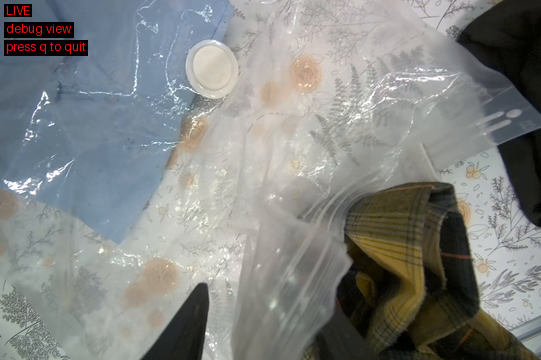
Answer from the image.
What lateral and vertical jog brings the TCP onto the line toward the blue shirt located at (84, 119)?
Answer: 0.207m to the left / 0.030m up
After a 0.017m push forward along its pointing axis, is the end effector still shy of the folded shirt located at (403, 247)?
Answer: yes
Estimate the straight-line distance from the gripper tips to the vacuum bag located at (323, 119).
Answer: 0.204m
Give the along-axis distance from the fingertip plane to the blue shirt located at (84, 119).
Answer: 0.191m
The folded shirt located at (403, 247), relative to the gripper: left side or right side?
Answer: right
